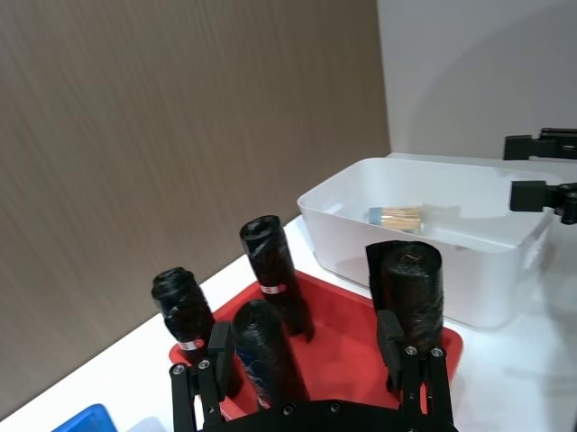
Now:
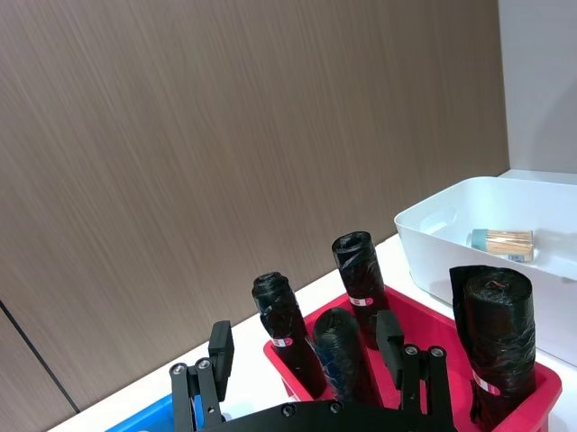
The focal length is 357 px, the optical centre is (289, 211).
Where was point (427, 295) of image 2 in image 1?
[333, 275]
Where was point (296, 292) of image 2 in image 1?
[201, 288]
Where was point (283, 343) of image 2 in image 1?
[193, 346]
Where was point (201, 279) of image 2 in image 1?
[83, 285]
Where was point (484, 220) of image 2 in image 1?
[378, 199]
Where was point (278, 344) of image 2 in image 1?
[186, 347]
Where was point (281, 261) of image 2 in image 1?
[180, 255]
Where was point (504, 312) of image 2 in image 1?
[420, 284]
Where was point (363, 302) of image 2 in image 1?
[275, 290]
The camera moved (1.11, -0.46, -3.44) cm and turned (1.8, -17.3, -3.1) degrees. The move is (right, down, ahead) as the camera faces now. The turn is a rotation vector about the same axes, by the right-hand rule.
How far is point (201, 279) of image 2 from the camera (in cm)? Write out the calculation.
In image 1: (83, 285)
Lens distortion: small
Without the rotation = (83, 285) rotated by (-1.8, 17.3, 3.1) degrees = (204, 280)
Disparity in x = 204 - 201 = 3 px, too small to triangulate
Estimated depth ~ 56.4 cm
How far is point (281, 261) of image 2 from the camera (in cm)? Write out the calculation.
In image 1: (180, 255)
Lens distortion: small
Without the rotation = (180, 255) rotated by (-1.8, 17.3, 3.1) degrees = (288, 261)
Disparity in x = 288 - 281 = 7 px, too small to triangulate
Estimated depth ~ 62.4 cm
